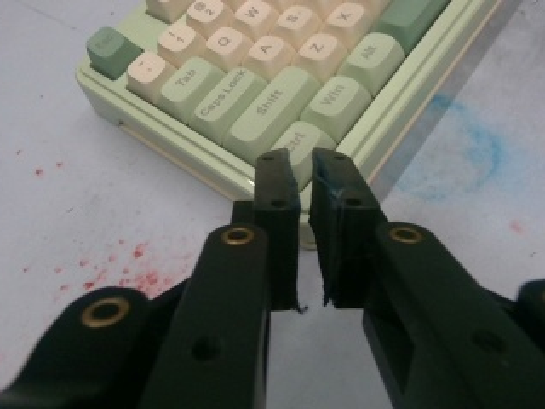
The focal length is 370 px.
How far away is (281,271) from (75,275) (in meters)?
0.11

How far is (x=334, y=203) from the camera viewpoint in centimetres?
8.6

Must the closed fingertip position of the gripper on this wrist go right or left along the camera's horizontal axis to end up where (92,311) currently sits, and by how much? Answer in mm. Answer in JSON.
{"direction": "left", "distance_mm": 37}

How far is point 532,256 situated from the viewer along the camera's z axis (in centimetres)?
11.9

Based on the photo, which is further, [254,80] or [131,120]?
[131,120]

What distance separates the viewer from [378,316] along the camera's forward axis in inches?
3.15

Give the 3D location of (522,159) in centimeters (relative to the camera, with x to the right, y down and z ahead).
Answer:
(9.2, -1.7, 13.4)

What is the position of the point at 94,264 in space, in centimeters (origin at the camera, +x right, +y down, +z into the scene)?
(-7.6, 2.6, 15.9)

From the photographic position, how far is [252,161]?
13.3cm

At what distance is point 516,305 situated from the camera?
63 mm

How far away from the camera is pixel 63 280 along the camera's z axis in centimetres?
16.0

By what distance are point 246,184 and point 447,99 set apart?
0.303 ft

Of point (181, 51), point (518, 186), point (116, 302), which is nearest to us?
point (116, 302)

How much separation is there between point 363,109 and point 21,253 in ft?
0.54

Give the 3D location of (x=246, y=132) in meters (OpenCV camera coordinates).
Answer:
(-0.009, -0.026, 0.132)

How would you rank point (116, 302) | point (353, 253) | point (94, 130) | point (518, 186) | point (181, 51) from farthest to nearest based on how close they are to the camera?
point (94, 130), point (181, 51), point (518, 186), point (353, 253), point (116, 302)

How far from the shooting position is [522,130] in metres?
0.14

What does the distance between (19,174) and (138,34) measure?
0.10 m

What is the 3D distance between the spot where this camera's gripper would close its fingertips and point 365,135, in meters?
0.04

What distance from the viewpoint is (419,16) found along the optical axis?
14.0cm

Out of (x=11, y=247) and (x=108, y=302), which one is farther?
(x=11, y=247)

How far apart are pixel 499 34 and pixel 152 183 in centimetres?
16.9

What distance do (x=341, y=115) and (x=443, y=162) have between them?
46mm

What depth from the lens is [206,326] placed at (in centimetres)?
5.5

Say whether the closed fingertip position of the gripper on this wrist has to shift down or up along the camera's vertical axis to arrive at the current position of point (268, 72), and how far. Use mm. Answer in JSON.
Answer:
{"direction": "up", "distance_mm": 48}

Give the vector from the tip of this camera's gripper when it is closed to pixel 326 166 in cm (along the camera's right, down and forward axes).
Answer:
(0.7, -0.6, -0.7)

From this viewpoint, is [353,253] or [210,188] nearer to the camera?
[353,253]
